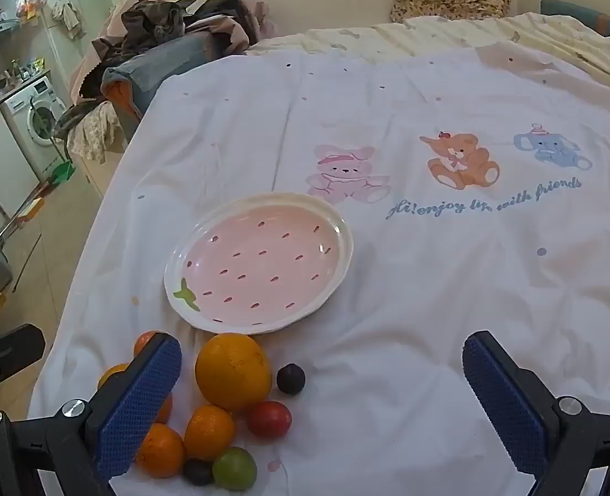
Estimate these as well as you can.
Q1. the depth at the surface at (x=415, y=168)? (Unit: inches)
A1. 17.0 in.

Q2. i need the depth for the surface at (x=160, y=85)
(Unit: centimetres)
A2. 58.3 cm.

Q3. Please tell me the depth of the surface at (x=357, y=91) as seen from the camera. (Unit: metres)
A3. 0.643 m.

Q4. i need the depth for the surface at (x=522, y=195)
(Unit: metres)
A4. 0.352 m.

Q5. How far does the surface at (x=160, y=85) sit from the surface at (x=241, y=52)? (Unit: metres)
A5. 0.485 m.

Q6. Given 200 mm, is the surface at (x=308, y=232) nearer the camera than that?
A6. No.

